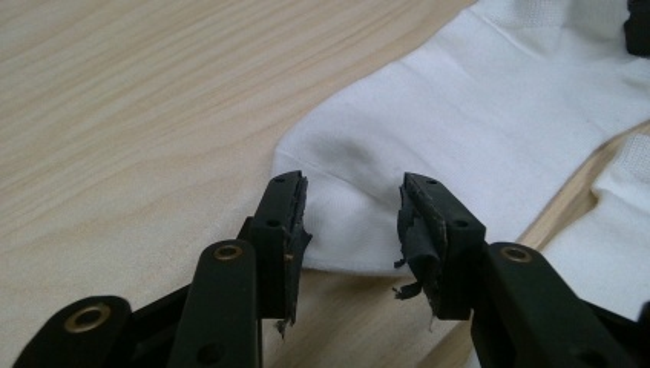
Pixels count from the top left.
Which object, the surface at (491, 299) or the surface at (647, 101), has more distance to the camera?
The surface at (647, 101)
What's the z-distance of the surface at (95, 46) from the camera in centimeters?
~14.3 centimeters
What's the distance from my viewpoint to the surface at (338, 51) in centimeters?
~15.1 centimeters
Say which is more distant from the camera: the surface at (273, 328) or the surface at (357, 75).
The surface at (357, 75)
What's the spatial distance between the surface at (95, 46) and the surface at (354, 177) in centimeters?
~13.0 centimeters
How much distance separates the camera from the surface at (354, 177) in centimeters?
~10.3 centimeters
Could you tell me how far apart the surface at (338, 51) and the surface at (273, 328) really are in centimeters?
~11.8 centimeters
